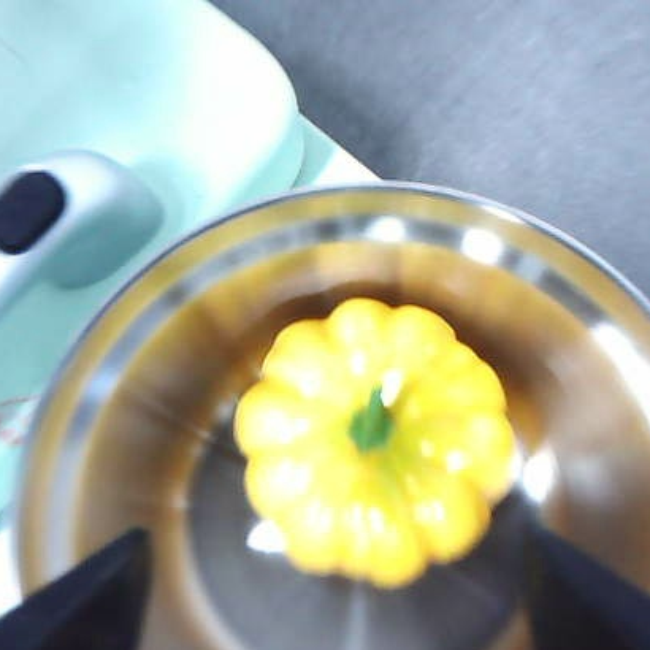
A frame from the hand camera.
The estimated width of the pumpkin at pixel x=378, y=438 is 7.4 centimeters.
